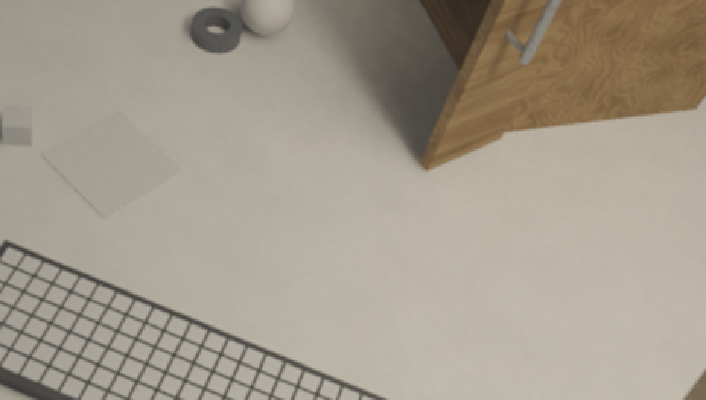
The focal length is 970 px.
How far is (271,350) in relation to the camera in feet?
3.024

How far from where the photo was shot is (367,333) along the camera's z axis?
0.959 metres

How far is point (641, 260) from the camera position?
3.624ft

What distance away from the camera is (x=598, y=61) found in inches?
44.39

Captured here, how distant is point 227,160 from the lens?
1.052 meters

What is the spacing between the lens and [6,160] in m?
0.982

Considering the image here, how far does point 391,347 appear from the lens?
37.65 inches

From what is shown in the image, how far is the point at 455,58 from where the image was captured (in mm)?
1237
